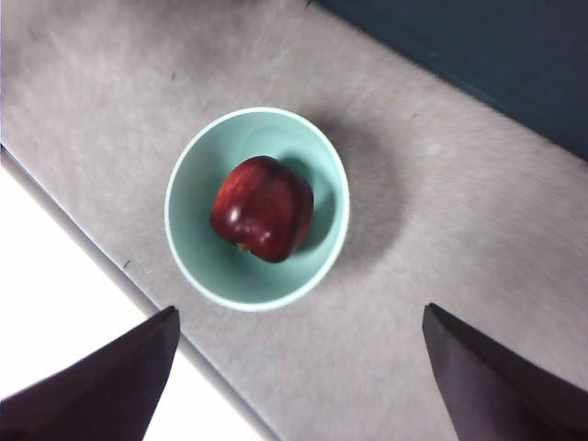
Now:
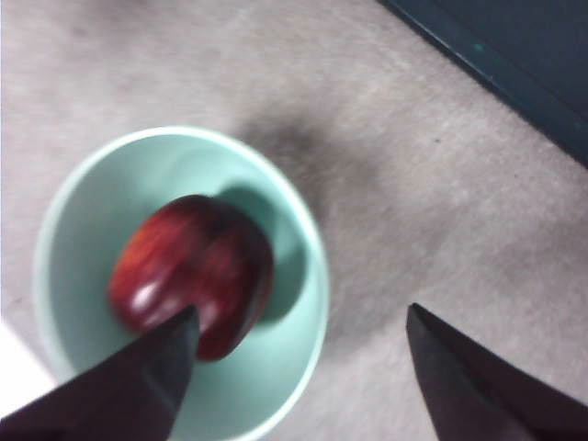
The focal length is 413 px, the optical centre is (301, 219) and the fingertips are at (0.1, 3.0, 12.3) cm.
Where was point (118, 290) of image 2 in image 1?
[216, 210]
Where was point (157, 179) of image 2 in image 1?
[236, 156]
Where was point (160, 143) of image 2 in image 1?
[238, 126]
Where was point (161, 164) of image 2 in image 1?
[239, 143]
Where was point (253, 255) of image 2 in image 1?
[299, 189]
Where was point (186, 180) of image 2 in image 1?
[255, 152]
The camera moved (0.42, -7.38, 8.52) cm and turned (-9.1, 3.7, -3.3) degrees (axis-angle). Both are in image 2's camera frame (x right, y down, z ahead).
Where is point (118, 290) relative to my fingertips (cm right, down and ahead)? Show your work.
In image 1: (216, 210)
Lens distortion: small
Without the rotation = (216, 210) rotated by (9.1, -3.7, 3.3) degrees = (189, 137)
Disparity in y = 137 - 290 = -153 px
Pixels from centre = 137 - 219 = -82 px
Depth = (focal length * move down - pixels from centre * move ahead) / disparity = (413 * (-7.38) - (-82) * 8.52) / (-153) = (-3047.94 - (-698.64)) / (-153) = -2349.3 / (-153) = 15.4 cm
Right of the camera = (x - centre x) * depth / focal length = (118 - 301) * 15.4 / 413 = -6.8 cm
Down from the camera = (y - centre y) * depth / focal length = (290 - 219) * 15.4 / 413 = 2.6 cm
Offset = (right, down, depth) - fingertips = (-6.8, 2.6, 15.4) - (0.1, 3.0, 12.3) = (-6.9, -0.4, 3.1) cm
Between the fingers? no
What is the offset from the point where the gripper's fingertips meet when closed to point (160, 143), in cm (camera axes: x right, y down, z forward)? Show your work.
In image 1: (238, 126)
Lens distortion: small
Without the rotation = (238, 126) rotated by (9.1, -3.7, 3.3) degrees = (214, 48)
Disparity in y = 48 - 143 = -95 px
Pixels from centre = 48 - 219 = -171 px
Depth = (focal length * move down - pixels from centre * move ahead) / disparity = (413 * (-7.38) - (-171) * 8.52) / (-95) = (-3047.94 - (-1456.92)) / (-95) = -1591.02 / (-95) = 16.7 cm
Right of the camera = (x - centre x) * depth / focal length = (160 - 301) * 16.7 / 413 = -5.7 cm
Down from the camera = (y - centre y) * depth / focal length = (143 - 219) * 16.7 / 413 = -3.1 cm
Offset = (right, down, depth) - fingertips = (-5.7, -3.1, 16.7) - (0.1, 3.0, 12.3) = (-5.8, -6.1, 4.4) cm
Between the fingers? no
